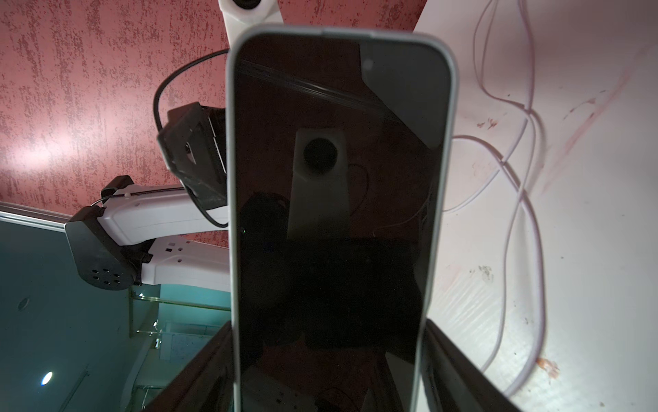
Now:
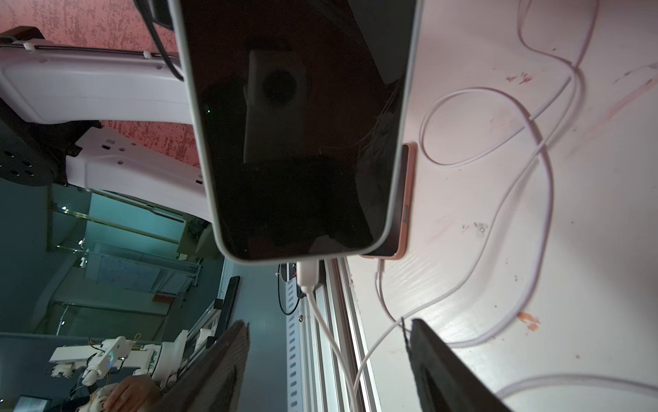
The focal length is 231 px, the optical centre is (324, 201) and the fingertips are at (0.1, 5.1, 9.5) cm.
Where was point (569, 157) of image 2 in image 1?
[543, 193]
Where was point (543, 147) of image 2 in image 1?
[523, 191]
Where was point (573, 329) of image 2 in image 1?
[589, 372]
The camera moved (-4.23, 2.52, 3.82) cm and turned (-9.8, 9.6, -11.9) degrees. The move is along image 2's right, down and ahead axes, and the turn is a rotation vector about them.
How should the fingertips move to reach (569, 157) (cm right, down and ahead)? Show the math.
In image 1: (543, 193)
Lens distortion: small
Without the rotation = (543, 193) rotated by (9.8, -9.6, 11.9) degrees = (481, 193)
Shift in x = 481 − 569 = -88 px
Pixels from centre = 481 − 324 = 157 px
Depth = (focal length × move right − pixels from centre × move ahead) / shift = (231 × (-4.23) − 157 × 3.82) / (-88) = (-977.13 − 599.74) / (-88) = -1576.87 / (-88) = 17.9 cm
Right of the camera ≈ 19.0 cm
Down from the camera ≈ -3.2 cm
Offset = (right, down, depth) − fingertips = (19.0, -3.2, 17.9) − (0.1, 5.1, 9.5) = (18.9, -8.3, 8.4) cm
Is that point where the fingertips would close? no
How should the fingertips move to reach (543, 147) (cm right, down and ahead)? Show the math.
In image 1: (523, 191)
Lens distortion: small
Without the rotation = (523, 191) rotated by (9.8, -9.6, 11.9) degrees = (467, 188)
Shift in x = 467 − 543 = -76 px
Pixels from centre = 467 − 324 = 143 px
Depth = (focal length × move right − pixels from centre × move ahead) / shift = (231 × (-4.23) − 143 × 3.82) / (-76) = (-977.13 − 546.26) / (-76) = -1523.39 / (-76) = 20.0 cm
Right of the camera ≈ 19.0 cm
Down from the camera ≈ -4.4 cm
Offset = (right, down, depth) − fingertips = (19.0, -4.4, 20.0) − (0.1, 5.1, 9.5) = (18.9, -9.5, 10.5) cm
Is that point where the fingertips would close? no
